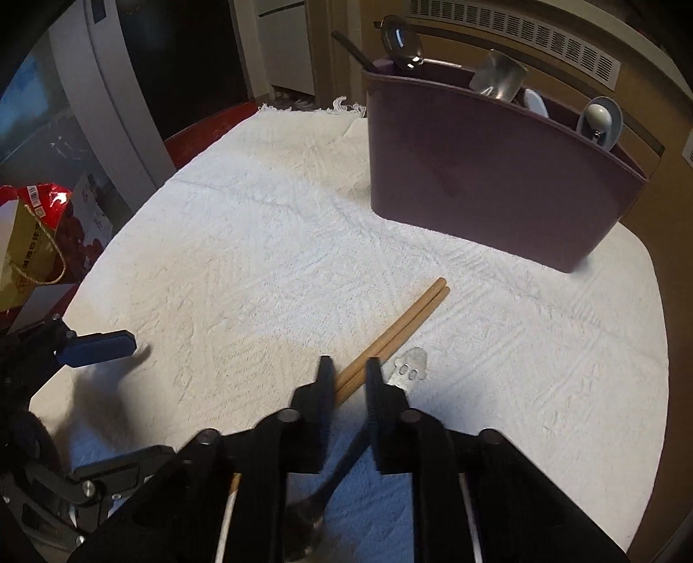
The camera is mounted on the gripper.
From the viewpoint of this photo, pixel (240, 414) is 12.5 centimetres away.
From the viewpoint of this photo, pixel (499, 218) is 14.8 centimetres away.
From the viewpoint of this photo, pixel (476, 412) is 11.9 centimetres away.
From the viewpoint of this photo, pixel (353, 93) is 79.5 centimetres away.
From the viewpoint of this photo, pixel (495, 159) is 11.5 centimetres away.
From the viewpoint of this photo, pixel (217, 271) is 17.3 centimetres away.
